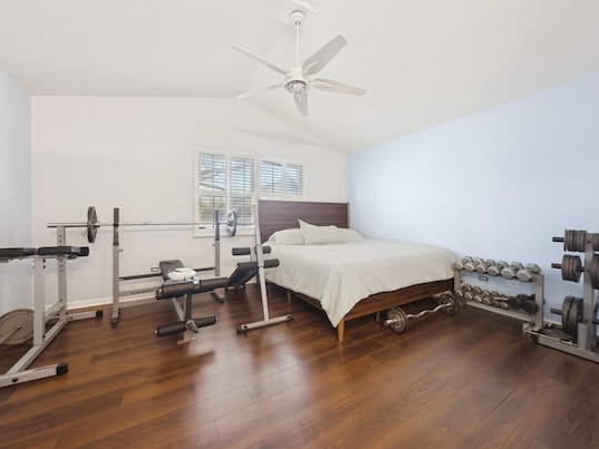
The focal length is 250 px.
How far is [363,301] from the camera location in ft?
8.18

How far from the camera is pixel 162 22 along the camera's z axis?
2.09m

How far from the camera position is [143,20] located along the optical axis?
2.03 metres

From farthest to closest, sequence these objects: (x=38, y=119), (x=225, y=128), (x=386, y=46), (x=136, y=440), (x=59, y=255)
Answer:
(x=225, y=128), (x=38, y=119), (x=386, y=46), (x=59, y=255), (x=136, y=440)

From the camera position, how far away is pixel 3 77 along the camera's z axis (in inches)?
92.3

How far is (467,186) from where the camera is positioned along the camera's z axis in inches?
130

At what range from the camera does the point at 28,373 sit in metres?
1.70

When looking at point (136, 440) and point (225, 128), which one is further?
point (225, 128)

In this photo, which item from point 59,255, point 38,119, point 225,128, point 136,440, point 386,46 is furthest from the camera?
point 225,128

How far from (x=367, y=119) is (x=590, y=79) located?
7.60 ft

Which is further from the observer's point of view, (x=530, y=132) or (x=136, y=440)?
(x=530, y=132)

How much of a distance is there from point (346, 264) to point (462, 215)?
2099mm

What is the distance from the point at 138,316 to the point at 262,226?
2.12m

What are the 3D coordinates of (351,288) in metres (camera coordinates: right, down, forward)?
(0.49, 0.59, 2.33)

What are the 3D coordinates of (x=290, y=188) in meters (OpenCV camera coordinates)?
(-0.16, -0.68, 4.68)

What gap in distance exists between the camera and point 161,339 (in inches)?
93.5

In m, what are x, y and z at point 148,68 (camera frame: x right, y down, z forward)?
(-1.65, -1.72, 2.72)

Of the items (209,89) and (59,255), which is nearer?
(59,255)

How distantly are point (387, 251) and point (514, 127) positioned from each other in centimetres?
204

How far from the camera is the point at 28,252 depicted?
1884 millimetres

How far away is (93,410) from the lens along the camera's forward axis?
149 cm

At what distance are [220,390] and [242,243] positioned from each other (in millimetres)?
2705

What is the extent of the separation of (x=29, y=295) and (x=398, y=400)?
379cm
